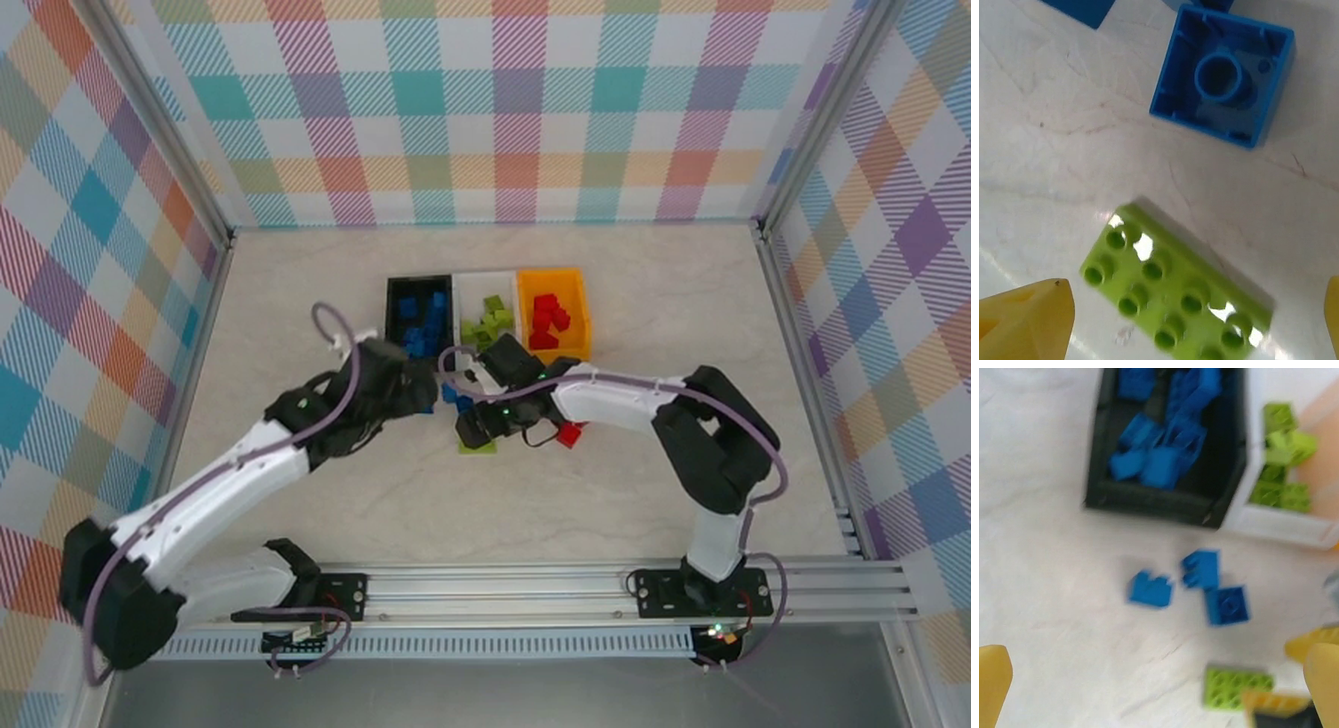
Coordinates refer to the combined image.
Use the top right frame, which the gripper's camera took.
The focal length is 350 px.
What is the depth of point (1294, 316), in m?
0.11
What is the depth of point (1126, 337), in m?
0.13
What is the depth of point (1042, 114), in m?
0.14
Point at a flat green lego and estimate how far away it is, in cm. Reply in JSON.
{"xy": [1179, 301], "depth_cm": 11.2}
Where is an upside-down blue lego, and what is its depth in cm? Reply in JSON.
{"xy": [1223, 75], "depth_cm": 10.6}
